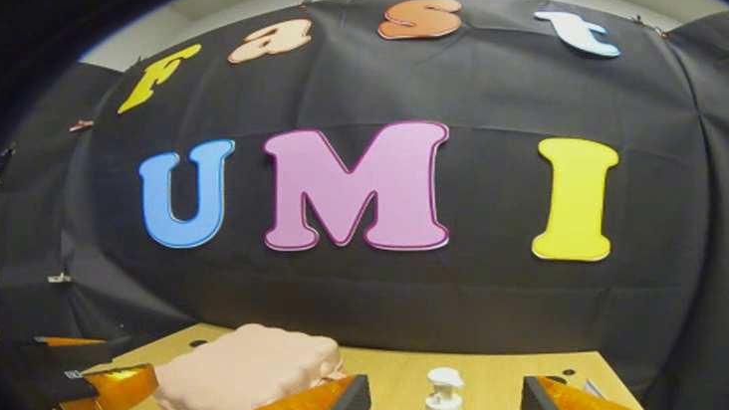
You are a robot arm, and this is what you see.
The distance from the camera to the spot at pixel x=381, y=104 is 56.6 cm.
The spot at pixel x=471, y=63 appears at a camera distance of 52.8 cm.
The segment joining the spot at pixel x=491, y=233 and the spot at pixel x=445, y=197 has a length of 10.9 cm.
Between the spot at pixel x=645, y=257 and the spot at pixel x=229, y=206, the more distant from the lens is the spot at pixel x=229, y=206.
The distance of the spot at pixel x=471, y=63 from the spot at pixel x=381, y=104 is about 21.1 cm.
The spot at pixel x=445, y=197 has a depth from the camera of 52.0 cm.
